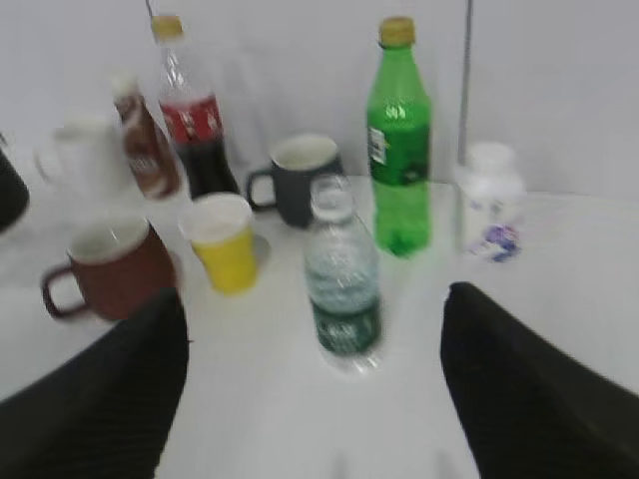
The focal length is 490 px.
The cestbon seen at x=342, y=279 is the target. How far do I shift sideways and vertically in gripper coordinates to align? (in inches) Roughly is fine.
right 1 inch and down 4 inches
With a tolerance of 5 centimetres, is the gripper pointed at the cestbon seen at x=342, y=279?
no
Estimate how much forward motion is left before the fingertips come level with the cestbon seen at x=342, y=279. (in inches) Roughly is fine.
8 inches
